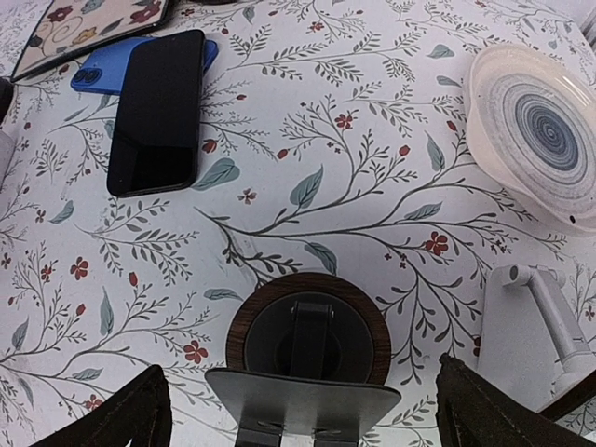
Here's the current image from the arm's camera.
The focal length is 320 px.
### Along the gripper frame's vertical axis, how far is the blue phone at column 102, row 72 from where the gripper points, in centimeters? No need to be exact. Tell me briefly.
Target offset 11 centimeters up.

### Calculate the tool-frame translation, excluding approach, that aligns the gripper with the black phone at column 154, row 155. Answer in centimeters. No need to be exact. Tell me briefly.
Go 10 centimeters left and 4 centimeters up.

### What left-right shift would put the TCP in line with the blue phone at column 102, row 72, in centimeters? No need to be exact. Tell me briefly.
Around 18 centimeters left.

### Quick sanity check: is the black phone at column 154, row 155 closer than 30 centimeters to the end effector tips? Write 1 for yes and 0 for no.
1

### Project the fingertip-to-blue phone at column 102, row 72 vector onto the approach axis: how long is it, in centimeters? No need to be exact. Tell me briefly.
21 centimeters forward.

